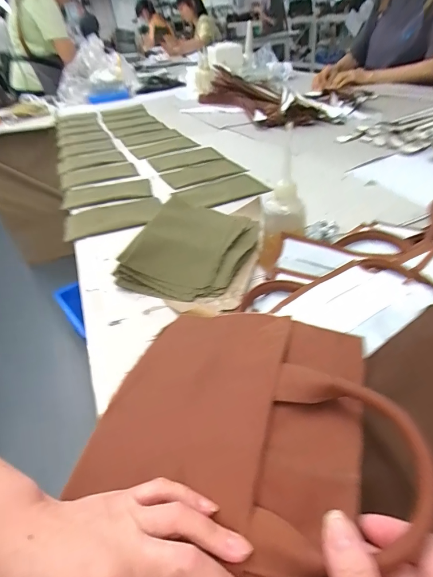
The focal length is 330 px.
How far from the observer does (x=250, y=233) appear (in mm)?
546

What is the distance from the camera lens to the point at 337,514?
193 millimetres

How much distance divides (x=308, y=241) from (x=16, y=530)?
39.8 centimetres

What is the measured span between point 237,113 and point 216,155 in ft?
1.539

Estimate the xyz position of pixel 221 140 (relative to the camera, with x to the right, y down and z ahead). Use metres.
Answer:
(0.018, -0.481, 1.076)

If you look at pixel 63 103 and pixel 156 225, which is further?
pixel 63 103

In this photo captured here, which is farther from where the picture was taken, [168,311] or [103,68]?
[103,68]

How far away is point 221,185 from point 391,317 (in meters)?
0.526

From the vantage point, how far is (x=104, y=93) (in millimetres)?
1951

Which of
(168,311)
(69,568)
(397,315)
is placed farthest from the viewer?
(168,311)

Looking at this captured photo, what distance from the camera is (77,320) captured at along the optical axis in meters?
1.313

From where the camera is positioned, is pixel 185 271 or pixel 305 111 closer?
pixel 185 271

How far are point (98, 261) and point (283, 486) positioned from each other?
42.4 cm

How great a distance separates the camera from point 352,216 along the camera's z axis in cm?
56.1

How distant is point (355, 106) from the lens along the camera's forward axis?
1.043 m

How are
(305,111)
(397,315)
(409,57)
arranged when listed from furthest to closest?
1. (409,57)
2. (305,111)
3. (397,315)

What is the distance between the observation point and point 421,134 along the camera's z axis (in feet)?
2.731

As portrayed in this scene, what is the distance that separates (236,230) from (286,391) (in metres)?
0.316

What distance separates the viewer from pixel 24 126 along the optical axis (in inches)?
73.03

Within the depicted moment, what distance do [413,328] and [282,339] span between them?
12.3 centimetres

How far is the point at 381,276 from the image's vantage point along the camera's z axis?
1.228 ft

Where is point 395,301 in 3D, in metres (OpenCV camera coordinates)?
(0.184, 0.013, 0.341)

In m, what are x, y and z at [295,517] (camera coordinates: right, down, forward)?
(0.053, 0.152, 0.220)
